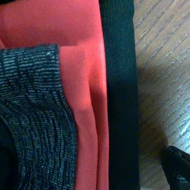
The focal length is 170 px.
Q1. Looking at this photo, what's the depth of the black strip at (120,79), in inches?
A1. I'd say 3.5in.

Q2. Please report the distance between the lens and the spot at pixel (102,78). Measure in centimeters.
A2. The spot at pixel (102,78) sits about 8.2cm away.

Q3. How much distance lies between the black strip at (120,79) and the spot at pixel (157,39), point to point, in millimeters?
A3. roughly 29mm

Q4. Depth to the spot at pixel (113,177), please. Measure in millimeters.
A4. The camera is 97mm from the spot at pixel (113,177).

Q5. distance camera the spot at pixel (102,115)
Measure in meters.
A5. I'd estimate 0.084m.

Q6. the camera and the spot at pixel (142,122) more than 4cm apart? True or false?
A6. True.

